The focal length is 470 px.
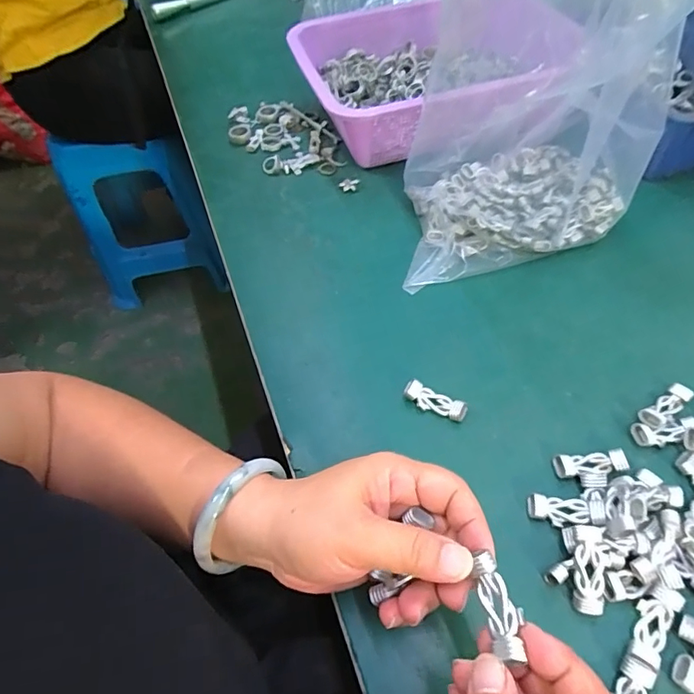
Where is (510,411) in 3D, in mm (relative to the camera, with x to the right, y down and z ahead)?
(118, 47, 343)

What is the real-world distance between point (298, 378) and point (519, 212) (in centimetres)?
25.3

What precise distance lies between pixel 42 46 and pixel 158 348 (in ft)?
2.41

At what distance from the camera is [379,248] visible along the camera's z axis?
44.2 cm

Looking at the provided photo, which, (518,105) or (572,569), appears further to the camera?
(518,105)

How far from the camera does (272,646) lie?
0.29m

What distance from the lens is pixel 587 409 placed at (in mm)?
339

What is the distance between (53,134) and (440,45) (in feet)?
2.71

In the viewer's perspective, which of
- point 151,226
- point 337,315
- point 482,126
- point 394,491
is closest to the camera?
point 394,491

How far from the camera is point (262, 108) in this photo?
1.876 feet

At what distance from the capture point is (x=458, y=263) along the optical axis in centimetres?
41.9

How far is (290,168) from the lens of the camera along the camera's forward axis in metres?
0.51

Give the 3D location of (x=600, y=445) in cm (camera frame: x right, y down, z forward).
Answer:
(17.1, 6.6, 32.0)

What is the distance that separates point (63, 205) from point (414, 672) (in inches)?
63.47

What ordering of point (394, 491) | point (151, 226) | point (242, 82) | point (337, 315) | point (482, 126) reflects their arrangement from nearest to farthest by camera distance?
point (394, 491) → point (337, 315) → point (482, 126) → point (242, 82) → point (151, 226)

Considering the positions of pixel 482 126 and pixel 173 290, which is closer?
pixel 482 126

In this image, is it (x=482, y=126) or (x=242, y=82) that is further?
(x=242, y=82)

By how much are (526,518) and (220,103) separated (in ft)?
1.89

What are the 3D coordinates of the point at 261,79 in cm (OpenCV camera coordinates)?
(-11.1, -34.7, 61.5)

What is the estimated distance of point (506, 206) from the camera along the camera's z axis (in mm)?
434

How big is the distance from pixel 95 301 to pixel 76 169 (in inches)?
16.18

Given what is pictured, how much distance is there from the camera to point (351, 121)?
1.418 feet

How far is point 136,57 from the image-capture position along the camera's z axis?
0.82 m
